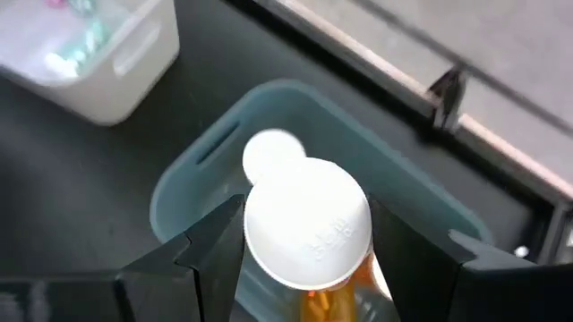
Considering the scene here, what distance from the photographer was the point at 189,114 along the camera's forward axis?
0.952ft

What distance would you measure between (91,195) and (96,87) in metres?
0.10

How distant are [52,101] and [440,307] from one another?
0.35m

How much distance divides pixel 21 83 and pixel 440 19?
1542 millimetres

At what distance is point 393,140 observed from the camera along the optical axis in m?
0.30

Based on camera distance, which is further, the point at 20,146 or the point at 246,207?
the point at 20,146

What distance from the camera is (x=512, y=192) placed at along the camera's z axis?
11.43 inches

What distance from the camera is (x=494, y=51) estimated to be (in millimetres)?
1273

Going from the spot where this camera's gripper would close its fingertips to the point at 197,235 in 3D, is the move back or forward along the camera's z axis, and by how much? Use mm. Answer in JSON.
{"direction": "back", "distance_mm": 36}

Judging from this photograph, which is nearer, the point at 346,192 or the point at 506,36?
the point at 346,192

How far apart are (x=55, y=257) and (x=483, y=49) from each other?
62.83 inches

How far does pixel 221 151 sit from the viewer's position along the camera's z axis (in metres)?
0.22

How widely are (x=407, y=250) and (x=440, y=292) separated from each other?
0.047 feet

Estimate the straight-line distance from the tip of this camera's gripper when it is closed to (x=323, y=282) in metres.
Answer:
0.03

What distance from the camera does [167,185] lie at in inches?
7.27

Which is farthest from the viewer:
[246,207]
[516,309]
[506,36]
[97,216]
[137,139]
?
[506,36]

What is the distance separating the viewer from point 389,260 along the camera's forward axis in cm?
8.8

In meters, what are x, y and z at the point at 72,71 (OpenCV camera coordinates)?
(-0.218, -0.090, 0.294)

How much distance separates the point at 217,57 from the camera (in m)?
0.32

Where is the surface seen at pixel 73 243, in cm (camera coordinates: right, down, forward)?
(-17.6, 7.1, 23.9)

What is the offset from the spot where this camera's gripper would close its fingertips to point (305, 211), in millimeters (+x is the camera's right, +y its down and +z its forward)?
(-4, -1, -12)

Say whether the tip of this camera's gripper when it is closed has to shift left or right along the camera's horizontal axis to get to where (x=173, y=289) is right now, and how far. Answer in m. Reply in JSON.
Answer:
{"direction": "left", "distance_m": 0.030}

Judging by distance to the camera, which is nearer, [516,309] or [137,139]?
[516,309]

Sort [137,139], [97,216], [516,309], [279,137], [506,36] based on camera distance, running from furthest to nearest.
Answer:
[506,36]
[137,139]
[97,216]
[279,137]
[516,309]

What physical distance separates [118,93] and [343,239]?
22.5 centimetres

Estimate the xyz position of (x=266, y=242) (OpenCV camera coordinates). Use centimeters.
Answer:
(-0.6, 2.7, 9.4)

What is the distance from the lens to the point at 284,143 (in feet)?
0.70
